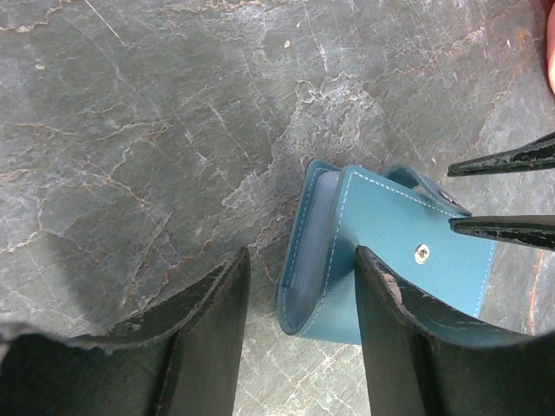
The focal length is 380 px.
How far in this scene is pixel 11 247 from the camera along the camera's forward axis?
120 mm

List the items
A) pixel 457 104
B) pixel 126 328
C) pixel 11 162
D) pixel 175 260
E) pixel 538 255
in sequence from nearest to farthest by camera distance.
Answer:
pixel 126 328 → pixel 11 162 → pixel 175 260 → pixel 457 104 → pixel 538 255

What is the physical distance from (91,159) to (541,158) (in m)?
0.151

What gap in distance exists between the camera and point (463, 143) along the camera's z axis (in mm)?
228

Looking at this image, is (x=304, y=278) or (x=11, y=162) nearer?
(x=11, y=162)

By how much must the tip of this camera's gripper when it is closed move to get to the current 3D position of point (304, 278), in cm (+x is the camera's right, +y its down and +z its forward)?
(0.2, 1.0, 0.5)

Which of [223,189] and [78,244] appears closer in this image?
[78,244]

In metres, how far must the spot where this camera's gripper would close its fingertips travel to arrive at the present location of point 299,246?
0.015

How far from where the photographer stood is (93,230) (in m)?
0.130

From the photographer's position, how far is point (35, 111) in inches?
4.85

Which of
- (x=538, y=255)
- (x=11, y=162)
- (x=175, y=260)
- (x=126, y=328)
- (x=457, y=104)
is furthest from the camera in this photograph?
(x=538, y=255)

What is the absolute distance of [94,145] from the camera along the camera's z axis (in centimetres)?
13.1

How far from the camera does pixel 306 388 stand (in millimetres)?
170

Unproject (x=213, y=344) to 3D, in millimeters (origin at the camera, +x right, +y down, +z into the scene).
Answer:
(-15, 32, 90)

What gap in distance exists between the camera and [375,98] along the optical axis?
0.630 feet

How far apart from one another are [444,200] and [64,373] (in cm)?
16.2

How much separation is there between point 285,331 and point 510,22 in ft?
0.881

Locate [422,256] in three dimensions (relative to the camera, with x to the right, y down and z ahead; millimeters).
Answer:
(65, 22, 164)

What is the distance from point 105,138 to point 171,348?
0.304 ft

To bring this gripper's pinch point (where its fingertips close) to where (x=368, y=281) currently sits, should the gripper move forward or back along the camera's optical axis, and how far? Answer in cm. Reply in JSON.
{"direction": "back", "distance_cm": 3.8}

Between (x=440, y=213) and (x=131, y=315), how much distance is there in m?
0.133

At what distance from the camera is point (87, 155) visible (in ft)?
0.425

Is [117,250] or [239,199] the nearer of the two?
[117,250]

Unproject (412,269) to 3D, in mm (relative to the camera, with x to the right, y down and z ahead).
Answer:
(60, 27, 163)

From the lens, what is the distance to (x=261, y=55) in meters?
0.161

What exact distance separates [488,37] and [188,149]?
8.75 inches

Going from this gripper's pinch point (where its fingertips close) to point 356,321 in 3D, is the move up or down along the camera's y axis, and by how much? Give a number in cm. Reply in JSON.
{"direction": "down", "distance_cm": 2.8}
